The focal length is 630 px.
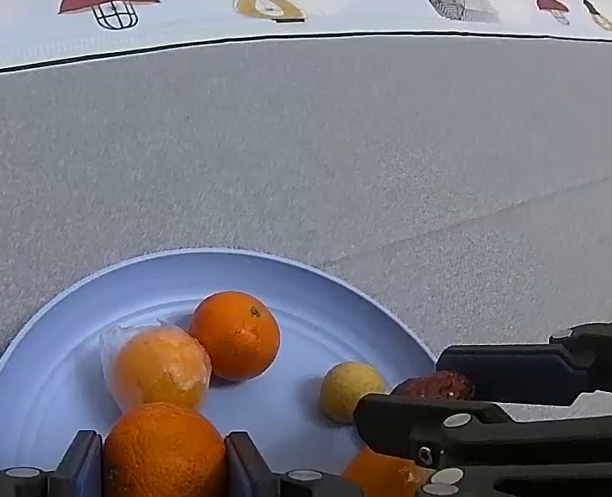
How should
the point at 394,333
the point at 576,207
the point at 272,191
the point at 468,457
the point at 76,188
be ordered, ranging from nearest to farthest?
the point at 468,457 < the point at 394,333 < the point at 76,188 < the point at 272,191 < the point at 576,207

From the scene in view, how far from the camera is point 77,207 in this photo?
1.006ft

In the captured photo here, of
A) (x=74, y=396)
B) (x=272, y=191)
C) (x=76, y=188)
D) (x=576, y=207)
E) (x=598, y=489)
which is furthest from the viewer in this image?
(x=576, y=207)

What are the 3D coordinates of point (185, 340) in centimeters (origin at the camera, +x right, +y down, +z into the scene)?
(-4.5, 3.4, 22.7)

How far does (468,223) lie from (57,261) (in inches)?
9.89

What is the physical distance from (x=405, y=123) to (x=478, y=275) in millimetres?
141

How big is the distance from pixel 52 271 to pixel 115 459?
164mm

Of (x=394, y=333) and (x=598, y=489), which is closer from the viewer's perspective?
(x=598, y=489)

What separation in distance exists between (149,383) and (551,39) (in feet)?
2.29

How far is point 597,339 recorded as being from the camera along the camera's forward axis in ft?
0.57

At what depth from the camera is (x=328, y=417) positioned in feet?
0.86

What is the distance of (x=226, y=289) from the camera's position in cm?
27.9

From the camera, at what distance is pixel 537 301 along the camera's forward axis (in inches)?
14.48

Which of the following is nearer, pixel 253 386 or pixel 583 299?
pixel 253 386

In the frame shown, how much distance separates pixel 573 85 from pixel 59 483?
669 mm

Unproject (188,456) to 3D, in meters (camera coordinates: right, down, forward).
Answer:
(-0.026, 0.047, 0.134)

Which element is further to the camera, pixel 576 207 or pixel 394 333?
pixel 576 207

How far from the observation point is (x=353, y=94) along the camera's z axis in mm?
456

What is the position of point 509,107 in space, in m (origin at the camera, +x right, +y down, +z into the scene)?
(0.185, -0.125, 0.531)

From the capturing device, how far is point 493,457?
0.432 feet

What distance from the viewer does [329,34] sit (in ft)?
1.68

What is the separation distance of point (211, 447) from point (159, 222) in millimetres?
195

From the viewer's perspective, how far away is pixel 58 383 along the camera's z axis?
8.96 inches
